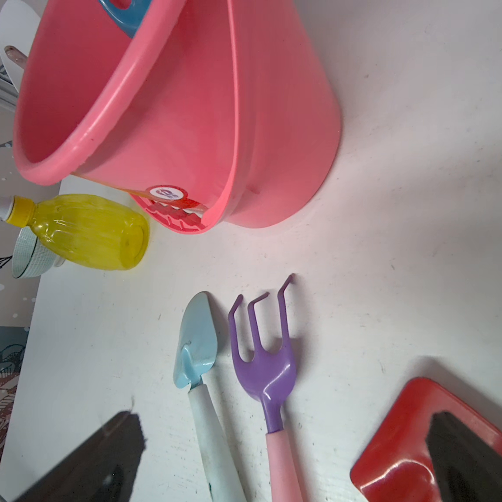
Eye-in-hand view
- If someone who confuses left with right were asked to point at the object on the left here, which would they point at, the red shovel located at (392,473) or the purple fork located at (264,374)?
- The red shovel.
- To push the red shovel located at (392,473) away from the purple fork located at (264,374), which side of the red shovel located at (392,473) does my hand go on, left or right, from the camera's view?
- Left.
